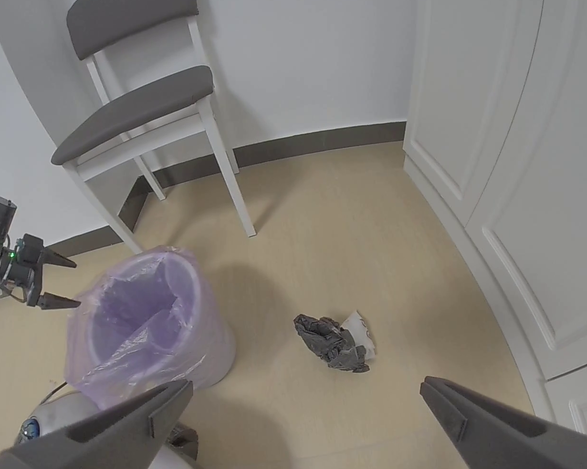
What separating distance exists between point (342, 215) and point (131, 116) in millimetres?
607

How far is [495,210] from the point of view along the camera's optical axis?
431mm

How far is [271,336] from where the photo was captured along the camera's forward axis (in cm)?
53.4

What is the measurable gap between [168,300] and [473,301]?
0.70 metres

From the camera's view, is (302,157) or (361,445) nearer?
(361,445)

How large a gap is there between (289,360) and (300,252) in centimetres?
29.5

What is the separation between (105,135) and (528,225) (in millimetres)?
826

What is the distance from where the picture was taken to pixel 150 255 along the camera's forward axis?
42.3 centimetres

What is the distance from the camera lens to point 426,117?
2.061ft

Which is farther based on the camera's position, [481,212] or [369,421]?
[481,212]

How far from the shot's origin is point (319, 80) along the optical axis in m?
0.82

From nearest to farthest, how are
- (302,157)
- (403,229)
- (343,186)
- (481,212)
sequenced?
(481,212)
(403,229)
(343,186)
(302,157)

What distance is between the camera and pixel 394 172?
87.7 centimetres

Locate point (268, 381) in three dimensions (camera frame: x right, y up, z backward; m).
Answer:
(-0.054, -0.308, -0.466)

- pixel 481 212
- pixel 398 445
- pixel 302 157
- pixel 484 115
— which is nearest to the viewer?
pixel 398 445

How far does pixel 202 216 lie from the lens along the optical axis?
85.6 centimetres

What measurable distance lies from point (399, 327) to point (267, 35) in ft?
3.05

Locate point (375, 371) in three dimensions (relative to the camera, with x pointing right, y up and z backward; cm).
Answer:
(17.1, -28.2, -44.8)

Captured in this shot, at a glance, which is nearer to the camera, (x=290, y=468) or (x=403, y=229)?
(x=290, y=468)

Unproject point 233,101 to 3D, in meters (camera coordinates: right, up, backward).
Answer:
(-0.218, 0.482, -0.835)

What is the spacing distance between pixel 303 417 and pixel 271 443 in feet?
0.27

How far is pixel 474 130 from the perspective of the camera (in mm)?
448

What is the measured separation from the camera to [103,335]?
33.3 cm
